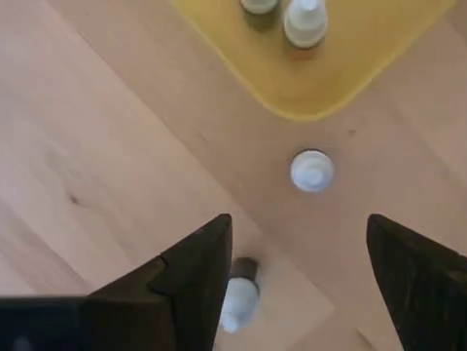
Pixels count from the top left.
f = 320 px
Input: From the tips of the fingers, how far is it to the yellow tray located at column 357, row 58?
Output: 3.8 inches
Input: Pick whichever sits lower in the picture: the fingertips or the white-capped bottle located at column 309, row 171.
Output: the fingertips
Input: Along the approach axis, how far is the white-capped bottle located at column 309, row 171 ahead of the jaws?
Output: 0.7 inches
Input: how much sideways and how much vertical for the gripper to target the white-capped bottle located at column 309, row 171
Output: right: 0.1 inches, up: 0.6 inches
